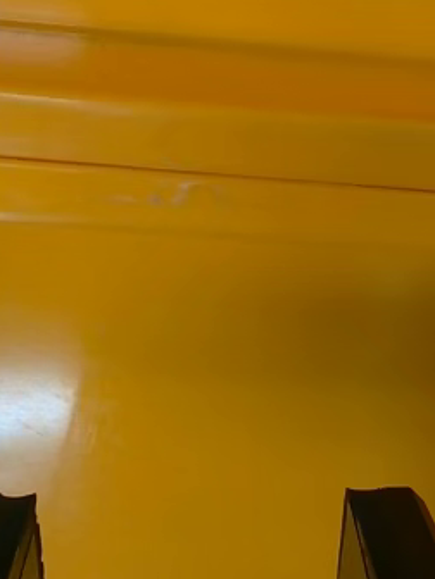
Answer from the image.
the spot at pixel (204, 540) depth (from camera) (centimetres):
28.7
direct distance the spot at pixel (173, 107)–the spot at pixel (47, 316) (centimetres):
11.5
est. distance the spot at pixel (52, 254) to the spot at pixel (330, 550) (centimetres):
16.9
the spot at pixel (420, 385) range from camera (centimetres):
25.6
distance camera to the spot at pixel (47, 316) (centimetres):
23.4
